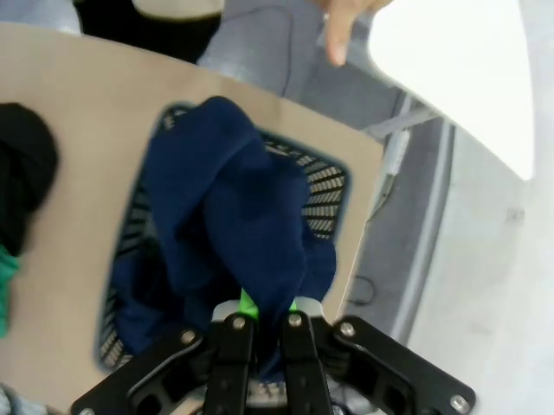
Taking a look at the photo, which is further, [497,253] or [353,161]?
[497,253]

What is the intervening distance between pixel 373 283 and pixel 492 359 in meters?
0.71

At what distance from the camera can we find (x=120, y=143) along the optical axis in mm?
390

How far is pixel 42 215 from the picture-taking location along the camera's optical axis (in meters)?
0.36

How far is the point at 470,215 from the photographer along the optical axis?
4.454ft

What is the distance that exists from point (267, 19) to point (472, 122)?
120.3cm

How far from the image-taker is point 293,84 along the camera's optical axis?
140.1 centimetres

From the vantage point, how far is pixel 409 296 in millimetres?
1539

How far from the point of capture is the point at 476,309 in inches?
45.03

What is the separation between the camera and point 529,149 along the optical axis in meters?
0.64

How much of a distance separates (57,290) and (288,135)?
1.334 ft

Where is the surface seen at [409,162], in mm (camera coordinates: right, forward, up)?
(710, 1579, 278)

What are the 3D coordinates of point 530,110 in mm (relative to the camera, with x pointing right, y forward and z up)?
(728, 662, 299)

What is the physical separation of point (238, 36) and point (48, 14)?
103.4cm

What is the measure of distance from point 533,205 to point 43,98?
156.9cm

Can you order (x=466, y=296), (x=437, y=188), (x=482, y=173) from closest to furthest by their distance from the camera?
(x=466, y=296), (x=482, y=173), (x=437, y=188)

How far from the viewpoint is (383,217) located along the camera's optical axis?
1521 mm

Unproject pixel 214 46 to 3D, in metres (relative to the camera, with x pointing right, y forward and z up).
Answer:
(-0.291, 1.295, 0.773)

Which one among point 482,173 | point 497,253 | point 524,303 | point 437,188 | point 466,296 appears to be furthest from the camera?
point 437,188

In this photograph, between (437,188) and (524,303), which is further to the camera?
(437,188)

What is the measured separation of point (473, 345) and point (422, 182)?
89.7 cm

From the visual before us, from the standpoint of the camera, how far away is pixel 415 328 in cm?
145.2

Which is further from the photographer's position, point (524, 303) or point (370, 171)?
point (524, 303)
